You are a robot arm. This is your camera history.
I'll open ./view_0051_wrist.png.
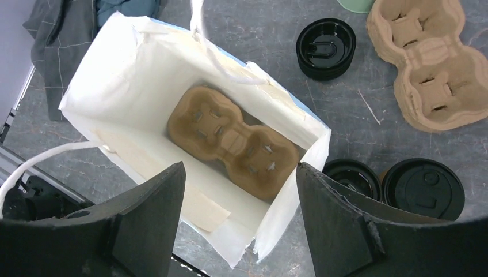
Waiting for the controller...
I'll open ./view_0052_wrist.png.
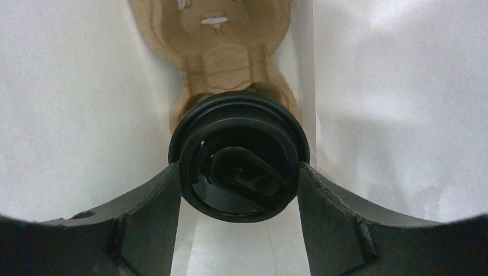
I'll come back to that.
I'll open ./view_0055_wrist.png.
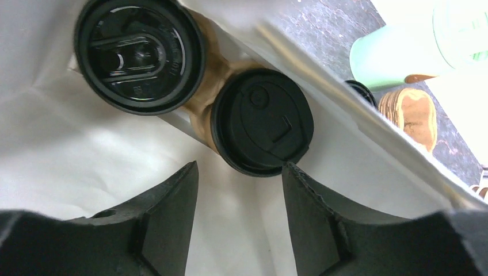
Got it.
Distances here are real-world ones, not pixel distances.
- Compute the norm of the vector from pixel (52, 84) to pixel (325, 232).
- 28.8 centimeters.
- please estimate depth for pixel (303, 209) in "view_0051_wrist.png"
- 13.0 centimeters.
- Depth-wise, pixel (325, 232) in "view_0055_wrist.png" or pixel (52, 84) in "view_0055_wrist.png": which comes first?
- Pixel (325, 232) in "view_0055_wrist.png".
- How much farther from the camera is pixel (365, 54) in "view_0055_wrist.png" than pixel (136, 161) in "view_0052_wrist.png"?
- 17.5 centimeters.
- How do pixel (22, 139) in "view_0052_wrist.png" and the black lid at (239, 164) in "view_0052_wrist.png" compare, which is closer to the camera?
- The black lid at (239, 164) in "view_0052_wrist.png".
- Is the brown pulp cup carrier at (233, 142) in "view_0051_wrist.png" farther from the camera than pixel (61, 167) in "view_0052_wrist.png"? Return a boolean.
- True
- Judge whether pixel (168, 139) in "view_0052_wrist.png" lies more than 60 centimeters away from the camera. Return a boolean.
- False
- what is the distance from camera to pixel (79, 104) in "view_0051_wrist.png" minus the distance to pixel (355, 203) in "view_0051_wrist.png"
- 15.4 centimeters.
